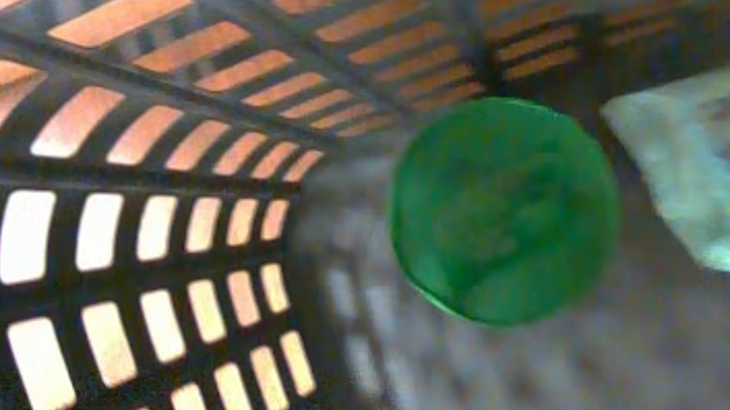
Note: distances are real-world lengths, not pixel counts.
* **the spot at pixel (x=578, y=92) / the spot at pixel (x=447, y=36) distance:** 3.5 in
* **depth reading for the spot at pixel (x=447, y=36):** 7.7 in
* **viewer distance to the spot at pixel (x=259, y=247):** 10.9 in
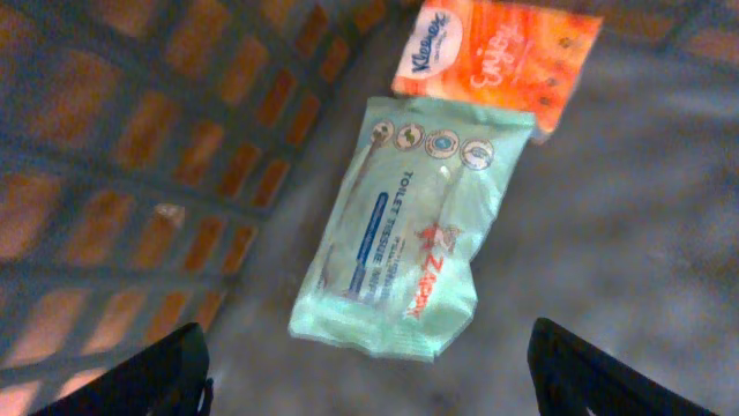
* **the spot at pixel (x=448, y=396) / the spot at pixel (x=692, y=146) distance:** 6.0 in
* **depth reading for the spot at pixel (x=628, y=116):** 6.6 in
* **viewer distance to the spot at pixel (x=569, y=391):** 3.0 in
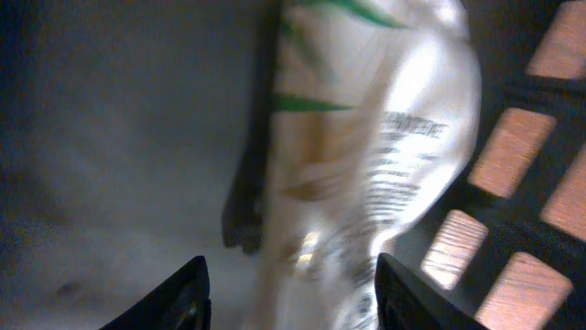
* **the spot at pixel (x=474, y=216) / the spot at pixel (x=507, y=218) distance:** 1.0 in
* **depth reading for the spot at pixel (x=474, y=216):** 6.7 in
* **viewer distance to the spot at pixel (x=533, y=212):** 7.1 in
